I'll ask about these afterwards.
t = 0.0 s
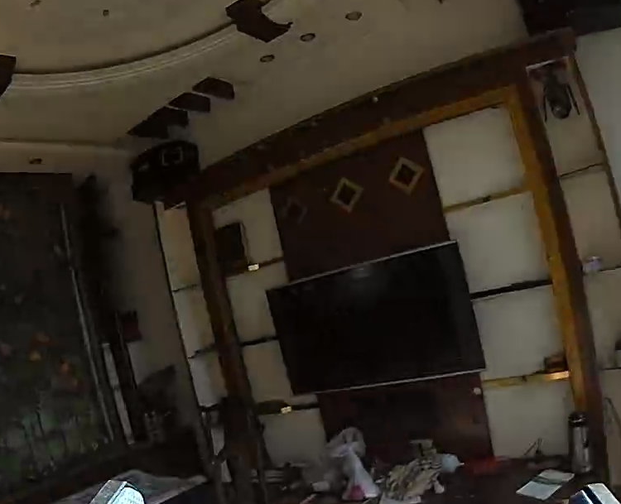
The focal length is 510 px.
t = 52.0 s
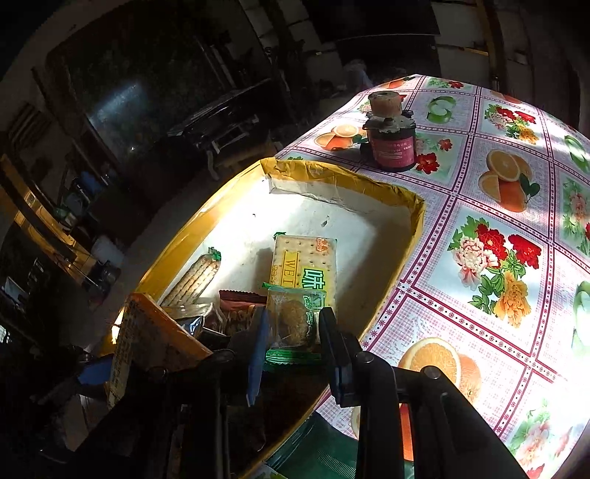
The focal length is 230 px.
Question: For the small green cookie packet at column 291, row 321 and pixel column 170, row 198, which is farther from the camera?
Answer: pixel column 170, row 198

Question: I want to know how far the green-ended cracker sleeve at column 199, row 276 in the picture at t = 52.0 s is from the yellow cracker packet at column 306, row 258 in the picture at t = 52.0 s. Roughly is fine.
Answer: 0.1 m

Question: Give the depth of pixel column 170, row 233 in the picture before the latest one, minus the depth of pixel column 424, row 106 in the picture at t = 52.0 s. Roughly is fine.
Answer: 3.4 m

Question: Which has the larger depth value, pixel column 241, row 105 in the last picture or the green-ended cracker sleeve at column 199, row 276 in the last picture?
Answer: pixel column 241, row 105 in the last picture

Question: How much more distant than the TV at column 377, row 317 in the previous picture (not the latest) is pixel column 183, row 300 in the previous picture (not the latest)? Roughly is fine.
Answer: 0.8 m

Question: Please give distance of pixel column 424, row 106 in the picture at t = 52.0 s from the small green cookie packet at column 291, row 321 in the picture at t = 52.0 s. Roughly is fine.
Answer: 0.4 m

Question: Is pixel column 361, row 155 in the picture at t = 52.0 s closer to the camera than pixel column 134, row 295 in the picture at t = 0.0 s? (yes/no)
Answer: yes

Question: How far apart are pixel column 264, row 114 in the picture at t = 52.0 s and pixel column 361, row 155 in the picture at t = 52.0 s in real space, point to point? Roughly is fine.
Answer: 1.6 m

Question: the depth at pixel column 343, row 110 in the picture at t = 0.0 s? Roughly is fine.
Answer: 3.0 m

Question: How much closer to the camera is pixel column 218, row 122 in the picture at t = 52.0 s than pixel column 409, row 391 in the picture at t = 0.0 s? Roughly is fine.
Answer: 1.4 m

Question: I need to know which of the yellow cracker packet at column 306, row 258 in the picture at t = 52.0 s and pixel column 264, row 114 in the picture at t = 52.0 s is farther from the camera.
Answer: pixel column 264, row 114 in the picture at t = 52.0 s

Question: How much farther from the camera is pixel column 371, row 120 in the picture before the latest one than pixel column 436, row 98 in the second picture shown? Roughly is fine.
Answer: 2.6 m

